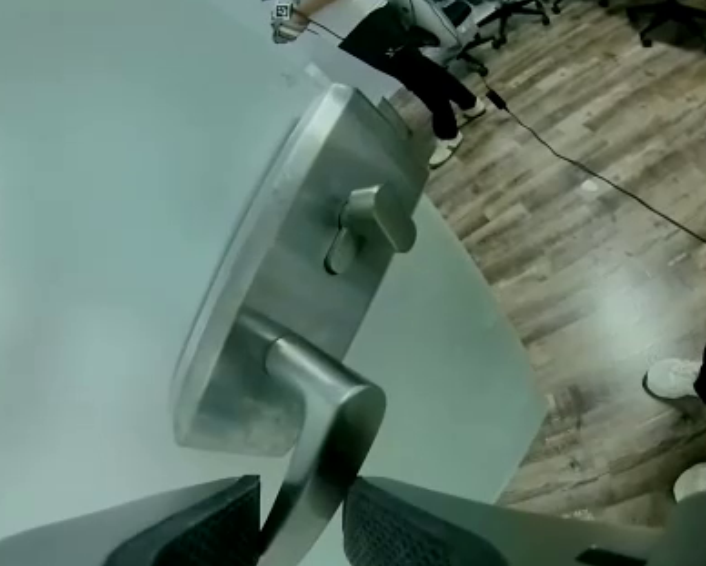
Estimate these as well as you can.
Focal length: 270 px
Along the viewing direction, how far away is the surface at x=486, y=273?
116.3 centimetres
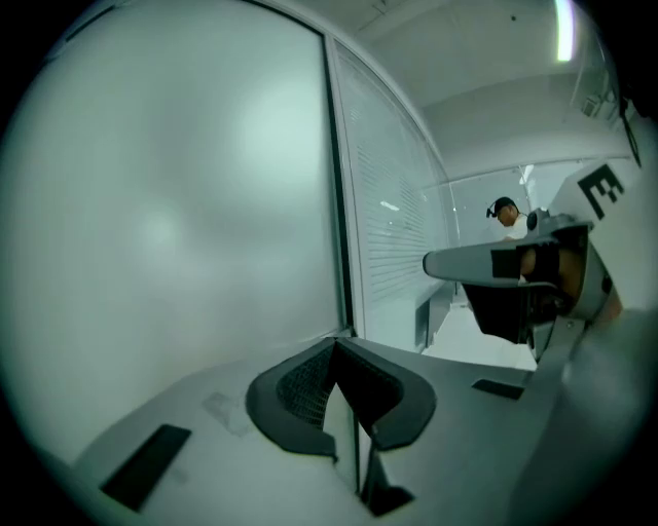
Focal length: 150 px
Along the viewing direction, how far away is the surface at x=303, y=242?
26.6 centimetres
